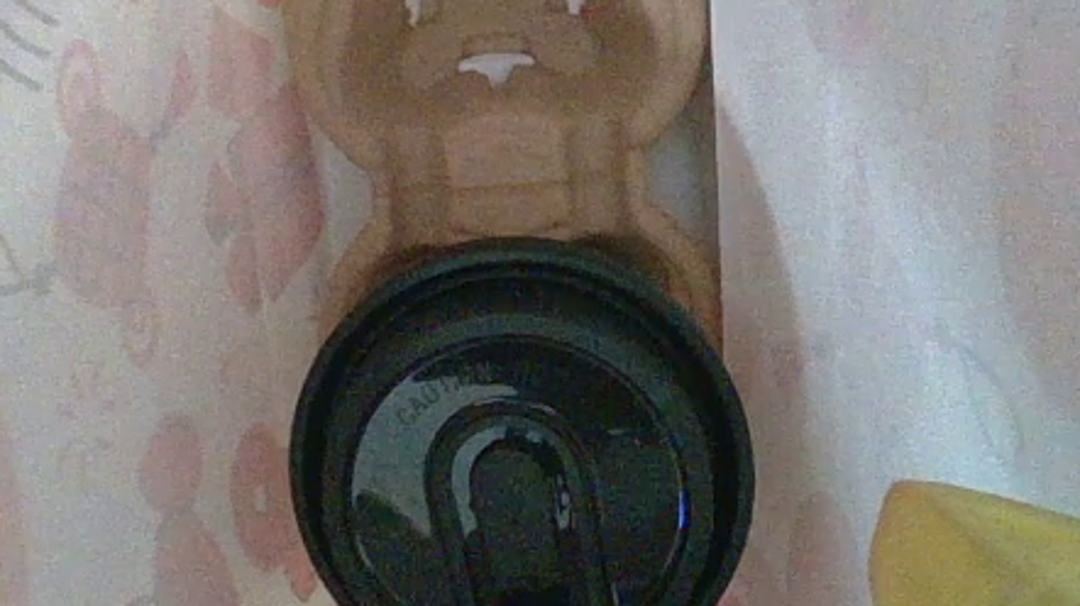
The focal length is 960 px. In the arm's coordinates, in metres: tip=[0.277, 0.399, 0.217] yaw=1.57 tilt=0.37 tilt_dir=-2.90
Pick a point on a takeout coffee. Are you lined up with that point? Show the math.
Takeout coffee: pixel (519, 475)
Going straight down, the gripper lands at: (475, 317)
Gap right in the image: about 0.009 m
Gap up in the image: about -0.027 m
Image right, in the arm's axes = (cos(yaw), sin(yaw)) = (cos(1.57), sin(1.57)) = (0.001, 1.000)
Image up, in the arm's axes = (-sin(yaw), cos(yaw)) = (-1.000, 0.001)
Move = gap right * image right + gap up * image up = 0.009 * (0.001, 1.000) + (-0.027) * (-1.000, 0.001) = (0.027, 0.009) m
Target = tip + move = (0.277, 0.399) + (0.027, 0.009) = (0.304, 0.408) m
Distance to move = sqrt(0.027^2 + 0.009^2) = 0.028 m
Lined up (within 0.02 m)? 0.028 >= 0.02, so no
